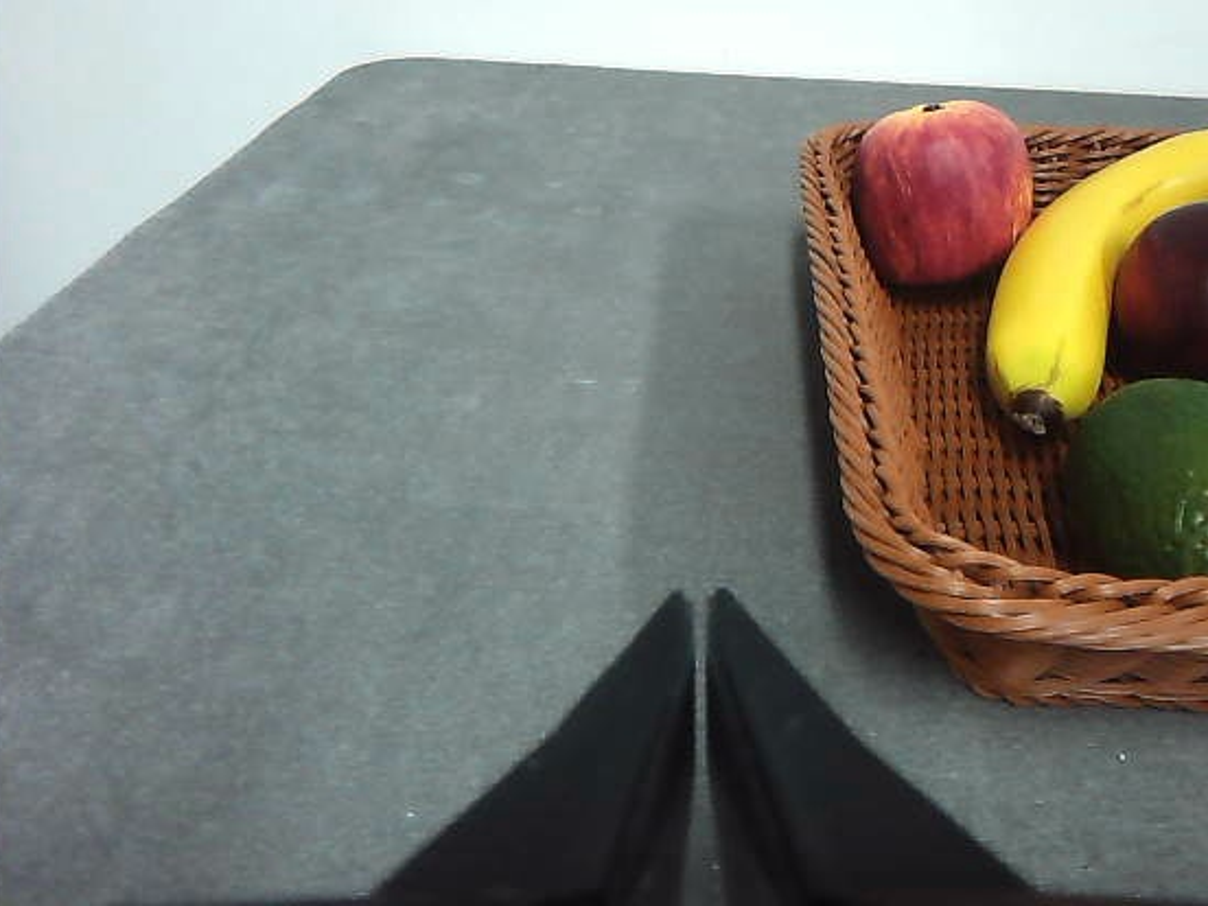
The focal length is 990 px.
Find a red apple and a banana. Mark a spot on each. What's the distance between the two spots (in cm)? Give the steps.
Red apple: pixel (944, 189), depth ≈ 37.6 cm
Banana: pixel (1088, 248), depth ≈ 36.5 cm
Offset across the image ≈ 5.5 cm
Depth offset = 37.6 - 36.5 = 1.1 cm
Distance = √(offset across the image² + depth offset²) = √(5.5² + 1.1²) = 5.6 cm
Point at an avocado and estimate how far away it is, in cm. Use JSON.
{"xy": [1193, 480], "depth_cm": 24.3}
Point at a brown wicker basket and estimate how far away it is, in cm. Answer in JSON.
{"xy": [902, 489], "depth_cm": 23.3}
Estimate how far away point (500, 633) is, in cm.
26.8
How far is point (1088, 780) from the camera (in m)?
0.238
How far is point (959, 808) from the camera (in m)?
0.229
